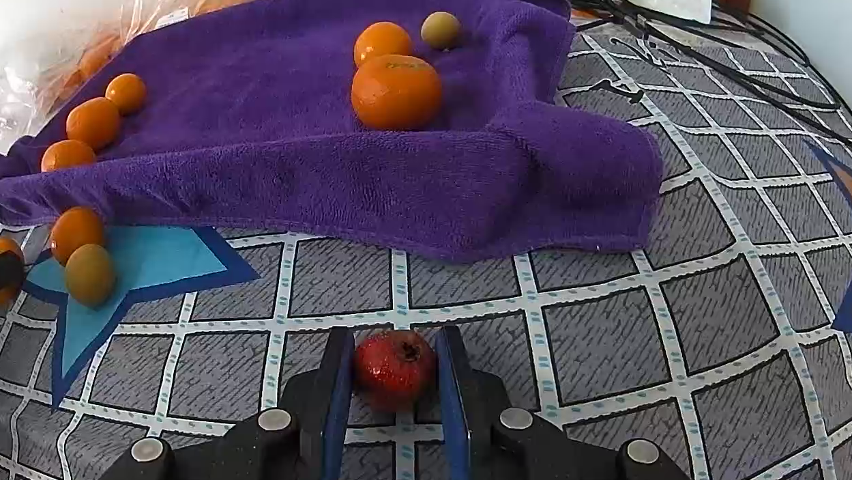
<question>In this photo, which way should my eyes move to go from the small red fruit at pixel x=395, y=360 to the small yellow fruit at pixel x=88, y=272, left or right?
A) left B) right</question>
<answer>A) left</answer>
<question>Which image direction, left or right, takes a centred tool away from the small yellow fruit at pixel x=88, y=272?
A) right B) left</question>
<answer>A) right</answer>
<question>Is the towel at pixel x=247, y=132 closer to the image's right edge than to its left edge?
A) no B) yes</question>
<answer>A) no</answer>
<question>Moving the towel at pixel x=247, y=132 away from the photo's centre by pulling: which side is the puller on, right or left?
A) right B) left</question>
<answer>B) left</answer>
